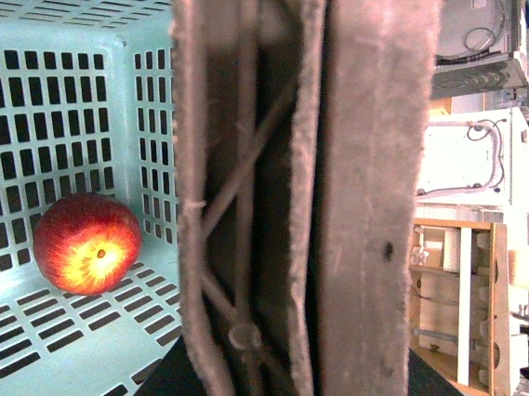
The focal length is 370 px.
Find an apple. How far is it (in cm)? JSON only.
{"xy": [87, 234], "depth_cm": 24.7}
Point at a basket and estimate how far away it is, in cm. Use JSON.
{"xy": [57, 107], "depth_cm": 29.7}
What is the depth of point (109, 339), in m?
0.253
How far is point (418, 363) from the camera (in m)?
0.061
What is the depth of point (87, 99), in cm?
31.2
